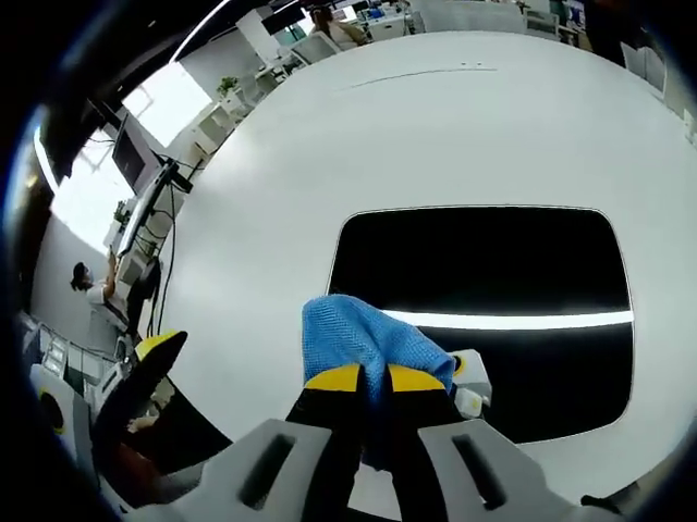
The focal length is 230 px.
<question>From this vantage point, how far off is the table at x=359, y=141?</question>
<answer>Relative to the camera, the table at x=359, y=141 sits at a depth of 25.0cm.</answer>
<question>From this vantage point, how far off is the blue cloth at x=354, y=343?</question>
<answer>Relative to the camera, the blue cloth at x=354, y=343 sits at a depth of 11.0cm.</answer>
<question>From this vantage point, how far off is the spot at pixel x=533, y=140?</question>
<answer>Relative to the camera, the spot at pixel x=533, y=140 sits at a depth of 16.0cm.</answer>
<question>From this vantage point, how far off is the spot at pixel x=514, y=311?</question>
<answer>Relative to the camera, the spot at pixel x=514, y=311 sits at a depth of 11.2cm.</answer>
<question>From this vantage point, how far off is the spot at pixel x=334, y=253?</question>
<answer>Relative to the camera, the spot at pixel x=334, y=253 sits at a depth of 18.4cm.</answer>
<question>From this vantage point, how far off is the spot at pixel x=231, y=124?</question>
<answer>Relative to the camera, the spot at pixel x=231, y=124 sits at a depth of 308.6cm.</answer>
